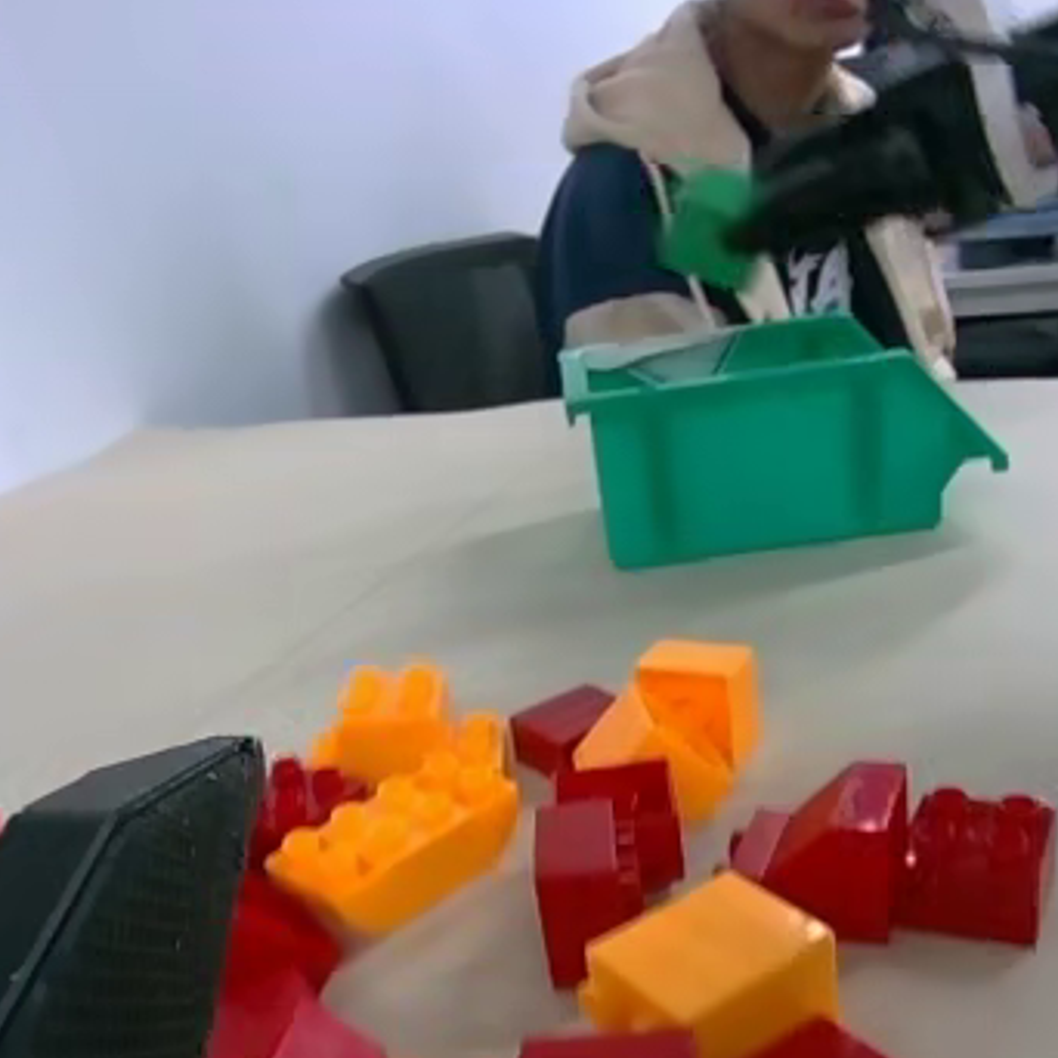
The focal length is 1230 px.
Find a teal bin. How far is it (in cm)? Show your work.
Position in the image: (725, 477)
Opposite edges: (598, 460), (963, 410)
Apparent size = √((963 - 598)² + (460 - 410)²) = 368 px
True size ≈ 14.7 cm
Depth = focal length · true size / apparent size = 1230 · 14.7 / 368 = 49.1 cm
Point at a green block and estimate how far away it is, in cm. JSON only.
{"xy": [709, 199], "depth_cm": 45.3}
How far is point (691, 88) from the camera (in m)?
0.930
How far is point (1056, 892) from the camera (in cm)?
28.1
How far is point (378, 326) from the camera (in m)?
1.091
